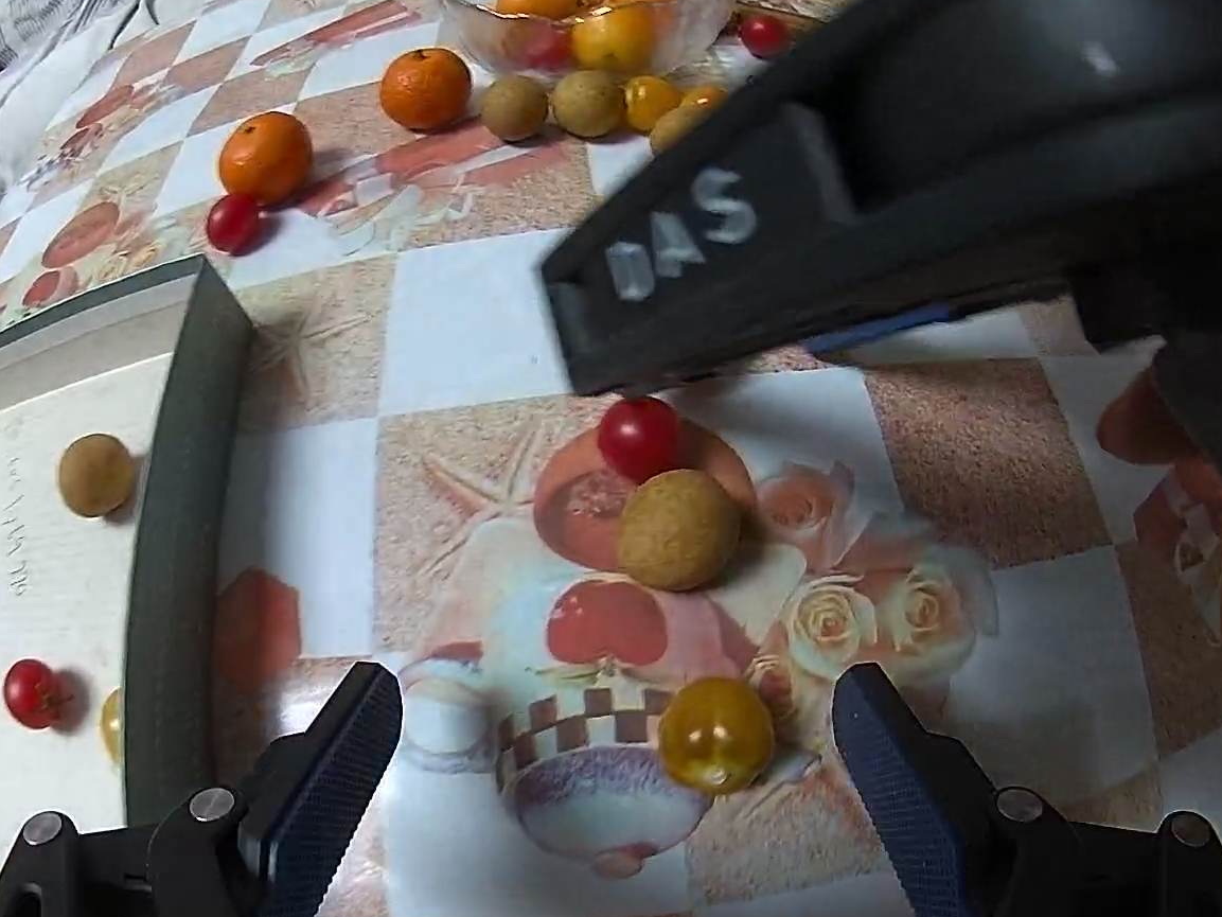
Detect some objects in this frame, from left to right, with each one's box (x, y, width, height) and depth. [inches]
1. yellow cherry tomato: [100, 688, 24, 77], 4.4 in
2. red cherry tomato: [206, 193, 56, 62], 7.5 in
3. red cherry tomato: [523, 21, 50, 51], 7.7 in
4. red cherry tomato: [598, 398, 82, 85], 5.7 in
5. yellow cherry tomato: [658, 677, 117, 118], 4.5 in

